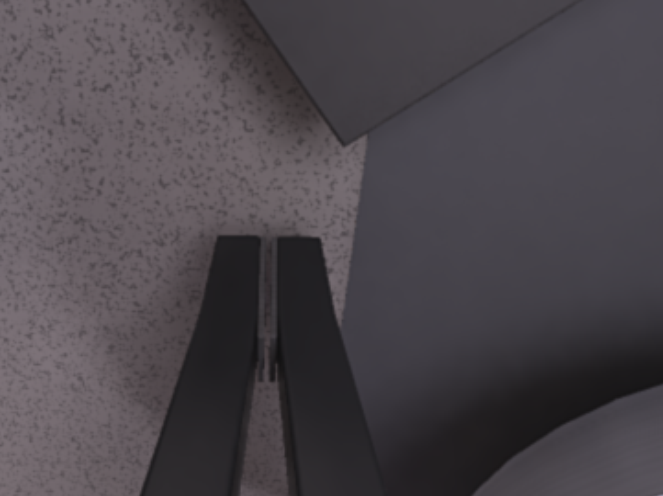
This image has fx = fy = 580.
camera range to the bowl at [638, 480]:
92 mm
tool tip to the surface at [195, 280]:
28 mm
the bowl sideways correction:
right 59 mm
